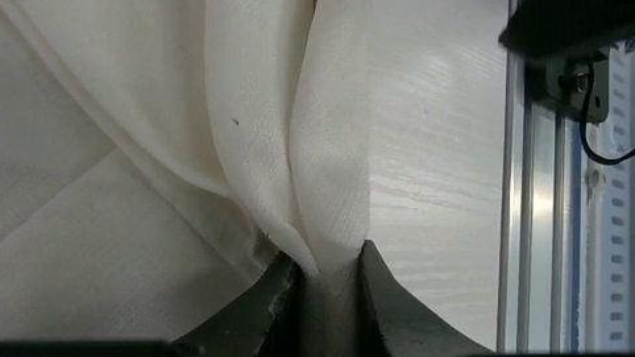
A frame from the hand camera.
The distance from the fingertips to the cloth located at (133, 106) is sixty-five millimetres.
